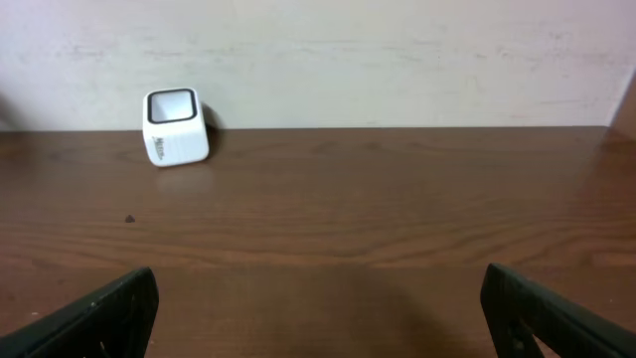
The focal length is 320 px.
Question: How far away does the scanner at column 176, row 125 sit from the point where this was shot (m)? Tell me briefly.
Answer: The camera is separated from the scanner at column 176, row 125 by 0.476 metres.

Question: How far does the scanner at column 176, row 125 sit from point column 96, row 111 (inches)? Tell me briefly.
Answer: Point column 96, row 111 and the scanner at column 176, row 125 are 9.8 inches apart.

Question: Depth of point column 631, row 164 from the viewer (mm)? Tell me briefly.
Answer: The range from the camera to point column 631, row 164 is 482 millimetres.

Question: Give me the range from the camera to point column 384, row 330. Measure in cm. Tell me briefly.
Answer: The camera is separated from point column 384, row 330 by 25.8 centimetres.

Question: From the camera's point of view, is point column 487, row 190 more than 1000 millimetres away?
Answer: No.

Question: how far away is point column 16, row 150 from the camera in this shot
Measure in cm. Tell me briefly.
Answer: The depth of point column 16, row 150 is 55.4 centimetres.

